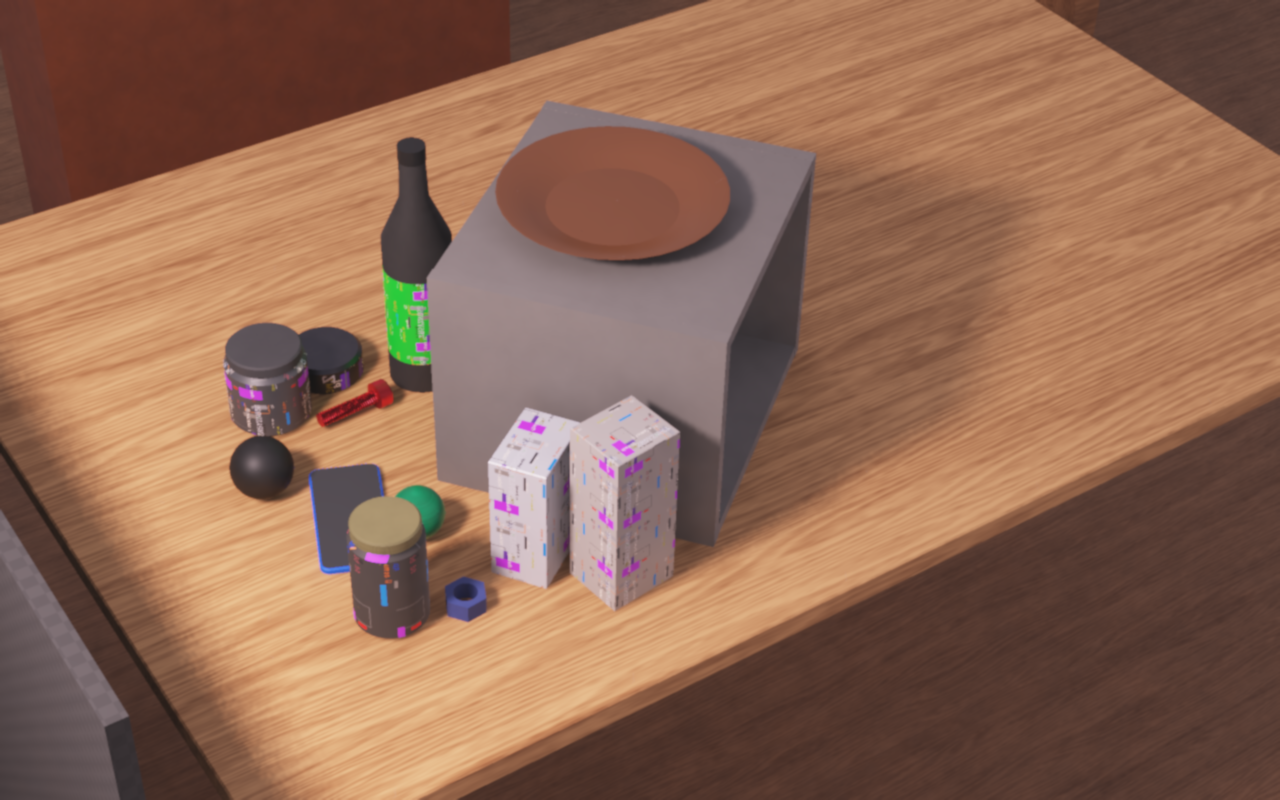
- camera range to the ball at (261, 467): 2.12 metres.
- depth of the plate at (612, 193): 2.13 metres.
- estimated depth of the box at (623, 501): 1.96 metres.
- the jar at (388, 567) depth estimate: 1.95 metres.
- depth reading for point (1098, 754): 3.00 metres.
- distance from camera to point (69, 427): 2.24 metres.
- lens-to-point (332, 535) distance: 2.12 metres.
- point (989, 585) z distance from camera: 3.26 metres.
